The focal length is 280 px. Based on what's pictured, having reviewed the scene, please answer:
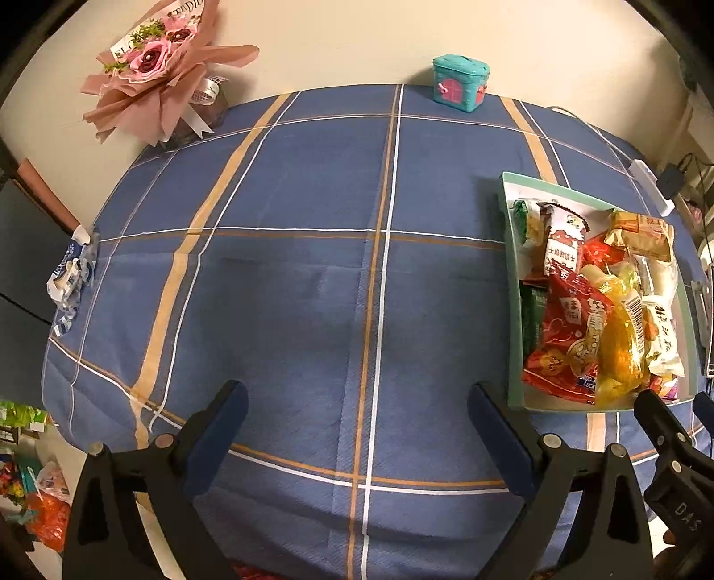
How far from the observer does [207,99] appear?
30.4 centimetres

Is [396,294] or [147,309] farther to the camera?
[147,309]

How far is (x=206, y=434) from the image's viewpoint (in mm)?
70

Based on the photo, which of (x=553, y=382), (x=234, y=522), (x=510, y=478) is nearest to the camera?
(x=510, y=478)

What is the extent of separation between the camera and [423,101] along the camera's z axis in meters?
0.35

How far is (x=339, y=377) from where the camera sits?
20.4cm

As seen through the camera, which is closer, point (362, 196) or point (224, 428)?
point (224, 428)

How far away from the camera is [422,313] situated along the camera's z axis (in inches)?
8.52

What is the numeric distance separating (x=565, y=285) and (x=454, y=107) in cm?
36.9

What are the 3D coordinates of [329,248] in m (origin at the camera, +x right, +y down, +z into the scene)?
(-0.025, -0.055, 0.252)

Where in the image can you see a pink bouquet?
(156, 80)

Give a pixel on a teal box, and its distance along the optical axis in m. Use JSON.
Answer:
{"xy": [460, 85], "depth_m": 0.293}

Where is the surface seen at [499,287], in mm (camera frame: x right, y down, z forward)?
(125, -17, 216)

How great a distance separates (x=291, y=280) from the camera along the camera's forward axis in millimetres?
243

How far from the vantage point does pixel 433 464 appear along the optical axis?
169mm

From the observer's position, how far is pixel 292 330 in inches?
8.81

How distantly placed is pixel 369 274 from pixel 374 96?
36.2cm

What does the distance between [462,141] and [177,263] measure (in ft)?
1.28

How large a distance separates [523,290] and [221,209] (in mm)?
338
